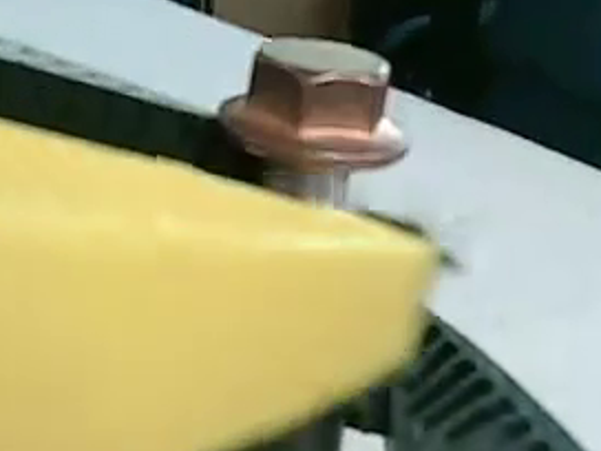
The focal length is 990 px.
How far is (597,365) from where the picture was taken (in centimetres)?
34.8

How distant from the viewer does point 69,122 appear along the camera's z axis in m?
0.103

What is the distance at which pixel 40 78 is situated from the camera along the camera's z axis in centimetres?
10.2

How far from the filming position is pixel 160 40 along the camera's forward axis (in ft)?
1.664

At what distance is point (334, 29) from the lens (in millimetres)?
1446

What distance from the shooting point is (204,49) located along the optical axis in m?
0.508

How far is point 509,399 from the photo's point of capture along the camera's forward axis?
115 millimetres
